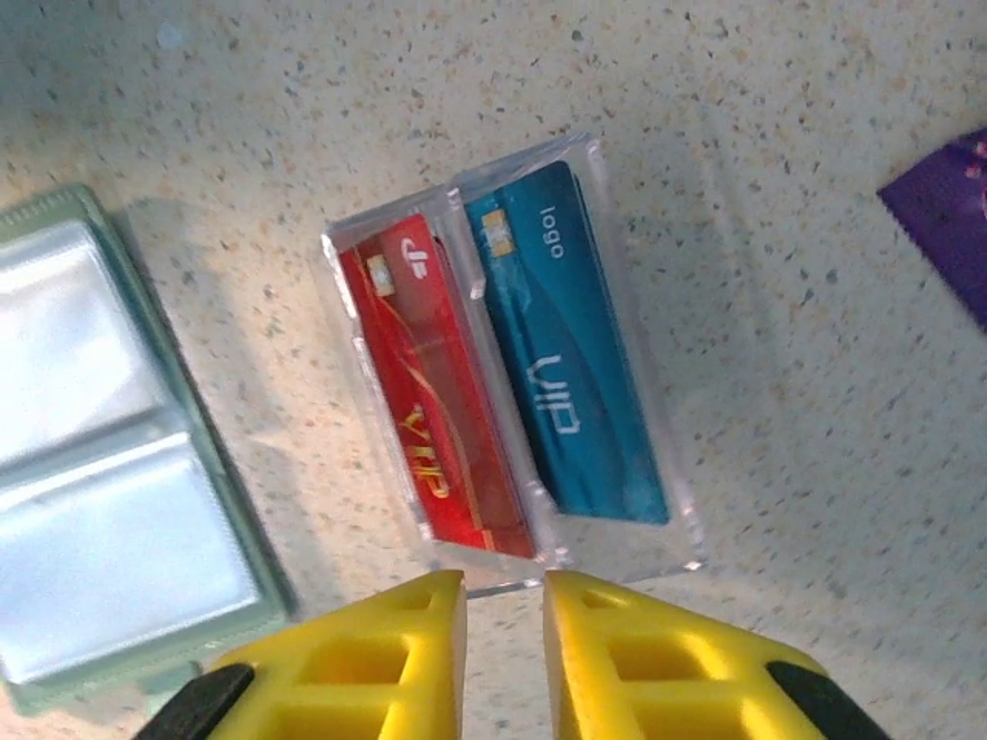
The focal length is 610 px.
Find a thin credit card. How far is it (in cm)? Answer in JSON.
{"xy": [549, 309], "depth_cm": 14.5}
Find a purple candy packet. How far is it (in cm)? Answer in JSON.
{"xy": [936, 199], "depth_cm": 18.1}
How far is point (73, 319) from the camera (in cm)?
18.6
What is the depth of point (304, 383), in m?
0.199
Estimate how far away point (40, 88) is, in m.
0.185
